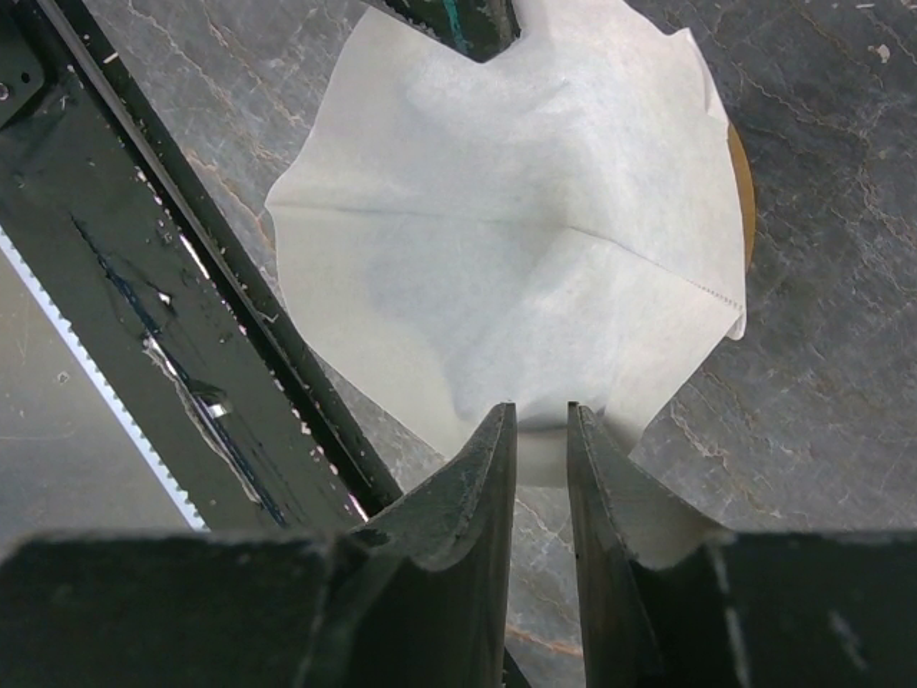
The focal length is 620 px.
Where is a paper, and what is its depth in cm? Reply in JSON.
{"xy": [503, 201], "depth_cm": 15.3}
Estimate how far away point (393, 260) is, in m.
0.153
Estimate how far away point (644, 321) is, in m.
0.142
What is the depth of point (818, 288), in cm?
31.8
